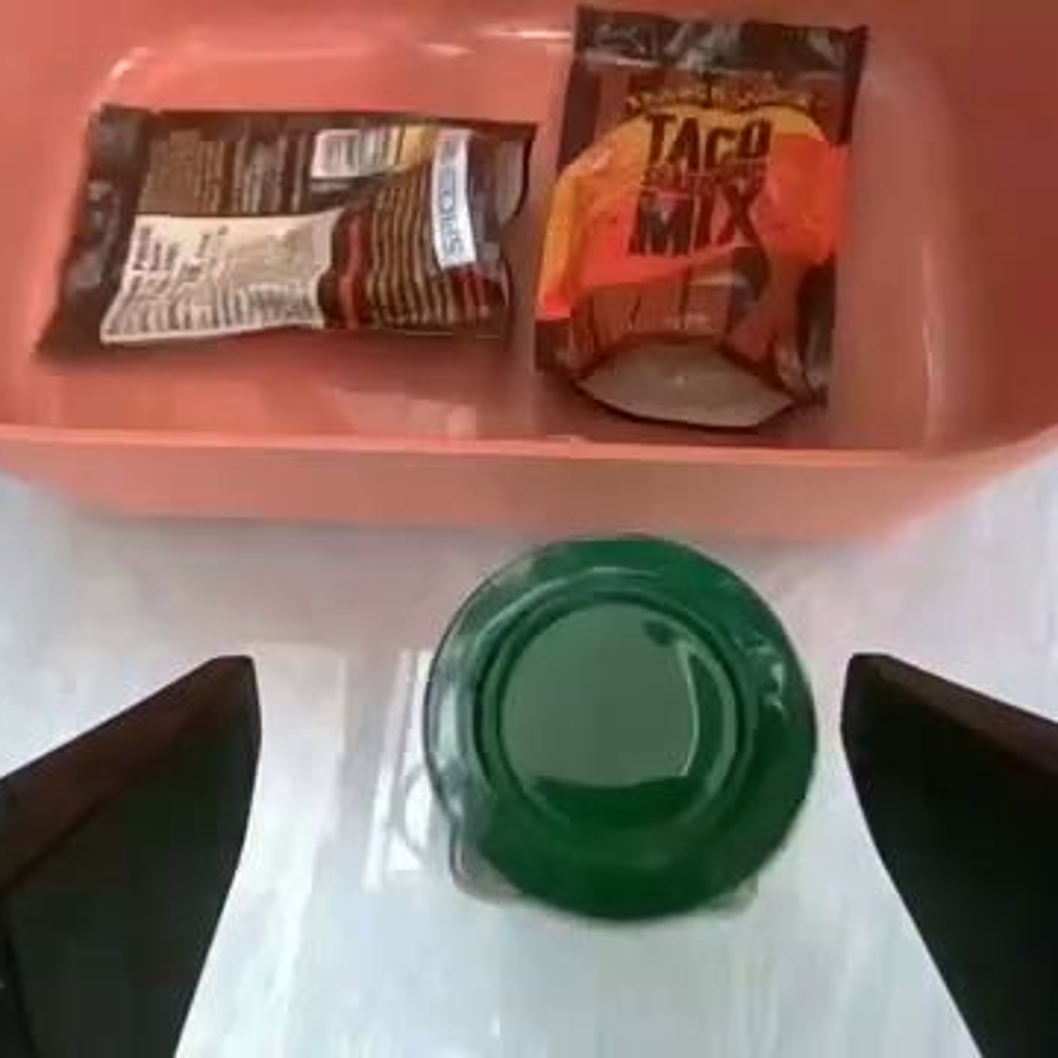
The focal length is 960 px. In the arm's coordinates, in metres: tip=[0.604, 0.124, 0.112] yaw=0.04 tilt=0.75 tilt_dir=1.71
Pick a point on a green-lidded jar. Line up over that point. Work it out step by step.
Green-lidded jar: at (621, 718)
Where the gripper would land: (562, 692)
Offset right in the image: about 0.006 m
Offset up in the image: about -0.003 m
Image right, in the arm's axes = (cos(yaw), sin(yaw)) = (cos(0.04), sin(0.04)) = (0.999, 0.040)
Image up, in the arm's axes = (-sin(yaw), cos(yaw)) = (-0.040, 0.999)
Move = offset right * image right + offset up * image up = 0.006 * (0.999, 0.040) + (-0.003) * (-0.040, 0.999) = (0.006, -0.003) m
Goal = tip + move = (0.604, 0.124) + (0.006, -0.003) = (0.610, 0.121) m
Distance to move = sqrt(0.006^2 + (-0.003)^2) = 0.007 m
Lined up to begin with (within 0.02 m)? 0.007 < 0.02, so yes
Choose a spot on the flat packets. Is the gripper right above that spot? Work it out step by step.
Flat packets: at (703, 201)
Where the gripper would land: (562, 692)
Offset right in the image: about 0.039 m
Offset up in the image: about 0.142 m
Image right, in the arm's axes = (cos(yaw), sin(yaw)) = (cos(0.04), sin(0.04)) = (0.999, 0.040)
Image up, in the arm's axes = (-sin(yaw), cos(yaw)) = (-0.040, 0.999)
Move = offset right * image right + offset up * image up = 0.039 * (0.999, 0.040) + 0.142 * (-0.040, 0.999) = (0.033, 0.143) m
Goal = tip + move = (0.604, 0.124) + (0.033, 0.143) = (0.637, 0.267) m
Distance to move = sqrt(0.033^2 + 0.143^2) = 0.147 m
Lined up (within 0.02 m)? 0.147 >= 0.02, so no
